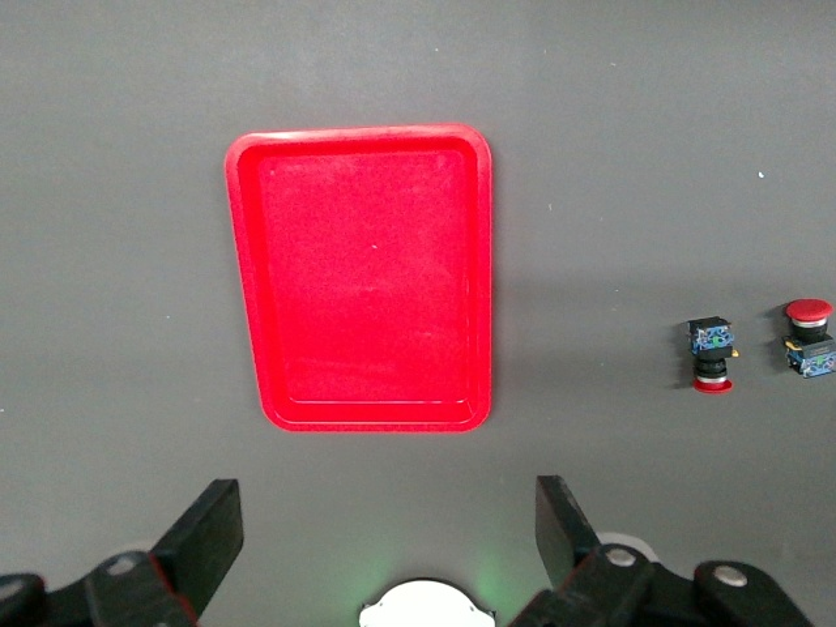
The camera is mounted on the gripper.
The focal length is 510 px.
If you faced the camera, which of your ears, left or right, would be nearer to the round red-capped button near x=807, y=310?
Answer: left
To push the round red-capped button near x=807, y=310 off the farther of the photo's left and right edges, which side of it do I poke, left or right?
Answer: right
